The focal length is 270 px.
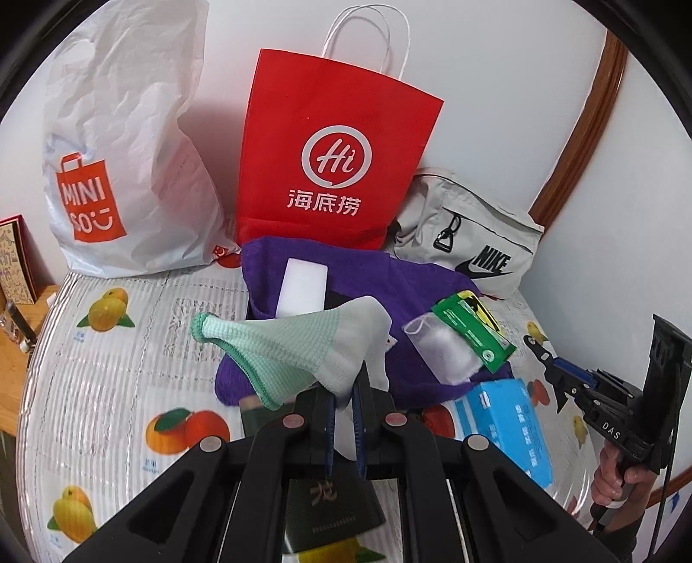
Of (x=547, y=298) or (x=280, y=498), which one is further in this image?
(x=547, y=298)

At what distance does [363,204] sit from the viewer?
13.60 inches

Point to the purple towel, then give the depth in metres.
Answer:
(389, 282), 0.375 metres

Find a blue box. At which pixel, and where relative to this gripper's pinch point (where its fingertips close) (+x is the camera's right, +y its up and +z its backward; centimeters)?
(510, 425), offset (18.4, -10.1, -9.3)

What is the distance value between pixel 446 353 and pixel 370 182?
24.0cm

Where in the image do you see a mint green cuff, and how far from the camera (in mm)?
(293,347), 104 mm

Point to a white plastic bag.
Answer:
(120, 173)

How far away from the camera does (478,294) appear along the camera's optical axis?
0.42m

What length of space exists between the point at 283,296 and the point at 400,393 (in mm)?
157

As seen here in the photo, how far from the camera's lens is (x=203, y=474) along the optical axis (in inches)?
1.97

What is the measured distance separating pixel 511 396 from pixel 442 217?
285 mm

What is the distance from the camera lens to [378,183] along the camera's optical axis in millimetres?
326

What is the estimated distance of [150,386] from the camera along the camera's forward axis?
201 millimetres

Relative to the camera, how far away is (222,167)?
332mm

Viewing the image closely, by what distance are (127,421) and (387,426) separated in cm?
24.6

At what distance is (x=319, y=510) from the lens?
0.13 meters

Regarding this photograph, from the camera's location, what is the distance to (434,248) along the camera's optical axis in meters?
0.40

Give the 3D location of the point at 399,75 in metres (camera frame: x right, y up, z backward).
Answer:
(0.091, 0.353, -0.298)

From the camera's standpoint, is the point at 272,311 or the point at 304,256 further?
the point at 304,256

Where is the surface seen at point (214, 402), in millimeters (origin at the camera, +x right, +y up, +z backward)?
(-120, -95, -217)

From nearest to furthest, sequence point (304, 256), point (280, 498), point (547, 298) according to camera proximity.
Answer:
point (280, 498) → point (304, 256) → point (547, 298)
